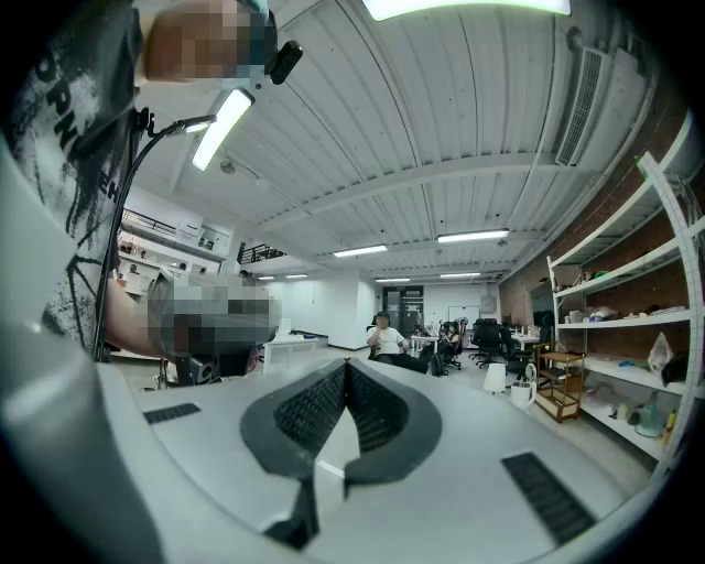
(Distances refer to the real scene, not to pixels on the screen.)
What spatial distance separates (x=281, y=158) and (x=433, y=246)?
3.321 metres

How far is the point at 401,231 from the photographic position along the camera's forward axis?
3.346m

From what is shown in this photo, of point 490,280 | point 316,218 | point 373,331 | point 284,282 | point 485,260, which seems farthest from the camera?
point 284,282

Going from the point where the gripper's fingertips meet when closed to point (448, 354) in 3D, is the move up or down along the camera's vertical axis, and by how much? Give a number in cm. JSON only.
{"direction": "down", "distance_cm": 175.9}

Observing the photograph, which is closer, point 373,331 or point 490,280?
point 373,331

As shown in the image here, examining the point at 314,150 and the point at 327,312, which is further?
the point at 327,312

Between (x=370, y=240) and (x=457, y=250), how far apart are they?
232.0 cm

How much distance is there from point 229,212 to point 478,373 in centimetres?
627.9

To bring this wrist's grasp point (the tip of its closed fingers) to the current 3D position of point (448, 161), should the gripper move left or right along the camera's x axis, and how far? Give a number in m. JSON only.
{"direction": "right", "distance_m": 1.172}

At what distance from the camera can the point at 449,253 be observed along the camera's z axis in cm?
410.5

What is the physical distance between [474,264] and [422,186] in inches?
154.63

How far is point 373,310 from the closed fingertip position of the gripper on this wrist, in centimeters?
621.4

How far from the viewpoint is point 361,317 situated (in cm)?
549.2

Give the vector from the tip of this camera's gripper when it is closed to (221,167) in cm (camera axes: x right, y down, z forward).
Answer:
(-144.9, -132.2, 129.9)

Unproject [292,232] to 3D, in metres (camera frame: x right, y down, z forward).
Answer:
(-1.359, -1.096, 3.777)

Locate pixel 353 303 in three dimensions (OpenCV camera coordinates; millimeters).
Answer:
(120, 815, 5417)

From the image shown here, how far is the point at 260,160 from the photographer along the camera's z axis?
1.770 m

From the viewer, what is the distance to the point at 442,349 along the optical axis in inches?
134.87

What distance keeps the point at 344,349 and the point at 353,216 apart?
4.262 m

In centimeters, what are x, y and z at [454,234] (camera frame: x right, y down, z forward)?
(178.0, -75.9, 249.2)

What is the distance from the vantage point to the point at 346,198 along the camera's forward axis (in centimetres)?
223.4

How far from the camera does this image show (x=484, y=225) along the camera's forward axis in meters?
2.592

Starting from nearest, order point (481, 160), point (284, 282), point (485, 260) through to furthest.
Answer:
point (481, 160)
point (485, 260)
point (284, 282)

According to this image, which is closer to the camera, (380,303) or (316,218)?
(316,218)

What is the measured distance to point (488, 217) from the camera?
2.352 meters

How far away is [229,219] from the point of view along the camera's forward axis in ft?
9.502

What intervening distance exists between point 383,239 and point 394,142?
2.359m
